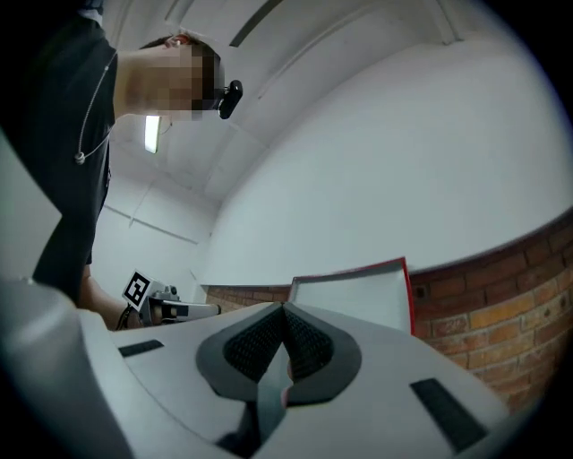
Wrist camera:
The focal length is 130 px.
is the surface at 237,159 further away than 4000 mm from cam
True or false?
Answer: False.
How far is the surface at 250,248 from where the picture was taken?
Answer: 943 mm.
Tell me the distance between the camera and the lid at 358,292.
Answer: 321 mm.
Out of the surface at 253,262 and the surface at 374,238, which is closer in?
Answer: The surface at 374,238.
